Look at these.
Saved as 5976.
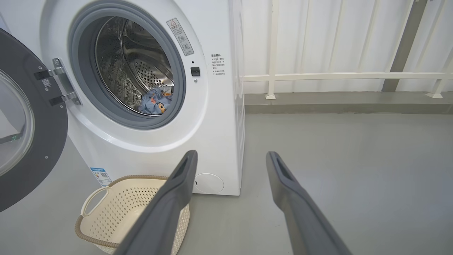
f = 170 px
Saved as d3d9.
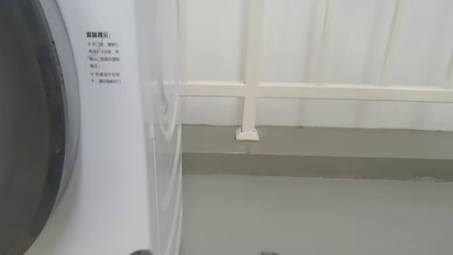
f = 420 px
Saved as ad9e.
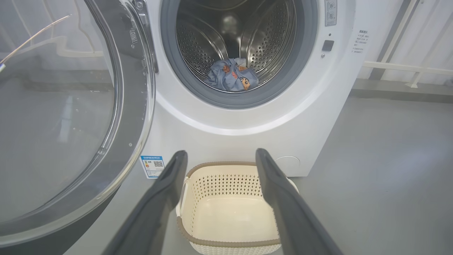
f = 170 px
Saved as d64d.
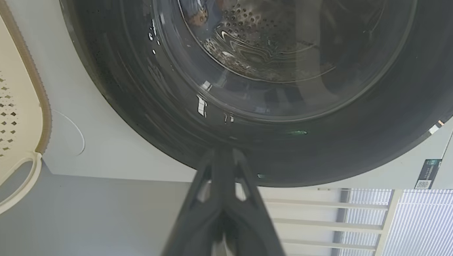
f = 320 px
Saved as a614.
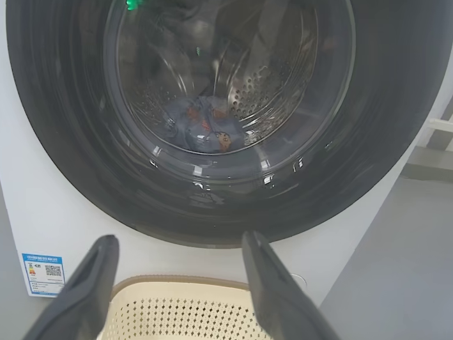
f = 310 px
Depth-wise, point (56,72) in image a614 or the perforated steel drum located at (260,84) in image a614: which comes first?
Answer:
Point (56,72) in image a614.
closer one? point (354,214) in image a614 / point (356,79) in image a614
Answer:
Point (356,79) in image a614.
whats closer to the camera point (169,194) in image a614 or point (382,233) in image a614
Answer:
Point (169,194) in image a614.
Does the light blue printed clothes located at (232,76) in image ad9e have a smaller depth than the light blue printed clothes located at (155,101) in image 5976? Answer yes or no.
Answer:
Yes.
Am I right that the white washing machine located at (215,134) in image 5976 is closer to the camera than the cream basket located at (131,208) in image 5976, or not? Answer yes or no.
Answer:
Yes.
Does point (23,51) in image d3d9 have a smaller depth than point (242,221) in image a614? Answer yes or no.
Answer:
Yes.
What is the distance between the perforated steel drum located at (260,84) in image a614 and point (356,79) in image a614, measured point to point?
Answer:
About 0.130 meters.
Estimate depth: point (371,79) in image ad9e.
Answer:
About 1.408 meters.
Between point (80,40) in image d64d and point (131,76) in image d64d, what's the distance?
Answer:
About 0.071 meters.
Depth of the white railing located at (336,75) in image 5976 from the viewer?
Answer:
About 1.133 meters.
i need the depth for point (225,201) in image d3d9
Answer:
About 1.074 meters.
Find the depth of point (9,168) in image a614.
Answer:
About 0.391 meters.
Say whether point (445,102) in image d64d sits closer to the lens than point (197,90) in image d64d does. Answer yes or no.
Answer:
Yes.
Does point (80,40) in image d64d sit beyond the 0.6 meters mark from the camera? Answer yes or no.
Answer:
No.
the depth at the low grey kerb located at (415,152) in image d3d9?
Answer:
About 1.307 meters.
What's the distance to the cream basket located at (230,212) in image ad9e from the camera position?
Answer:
About 0.527 meters.
